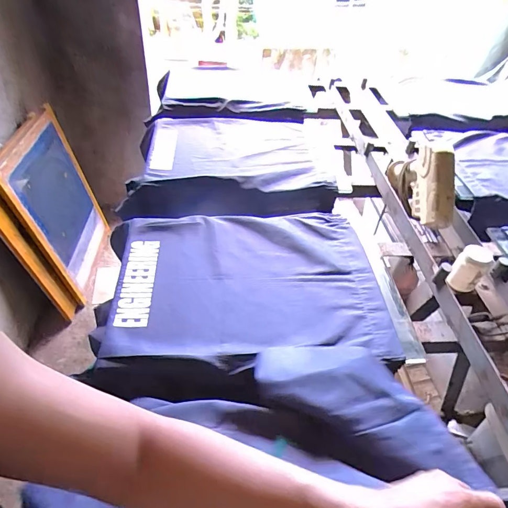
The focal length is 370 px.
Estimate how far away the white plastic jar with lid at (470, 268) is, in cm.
82.2
